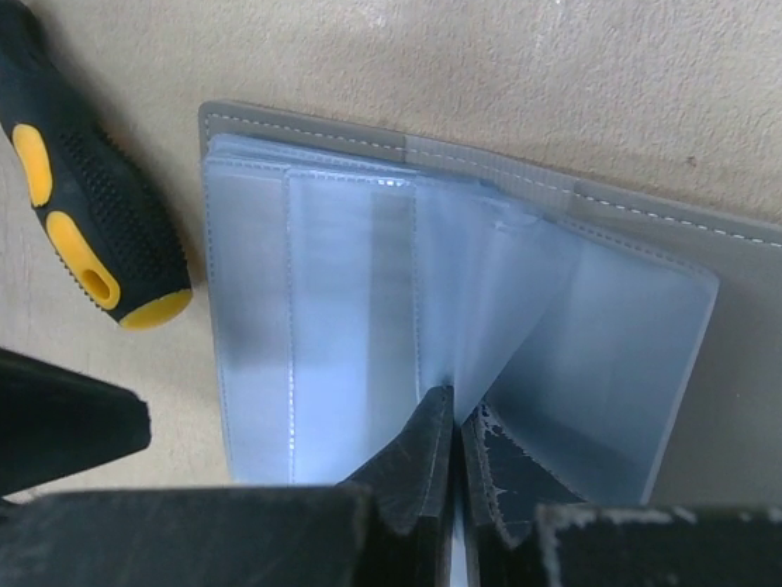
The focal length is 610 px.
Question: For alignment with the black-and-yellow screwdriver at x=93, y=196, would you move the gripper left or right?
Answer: Left

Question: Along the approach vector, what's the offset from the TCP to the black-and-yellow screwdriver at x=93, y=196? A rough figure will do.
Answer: 4cm

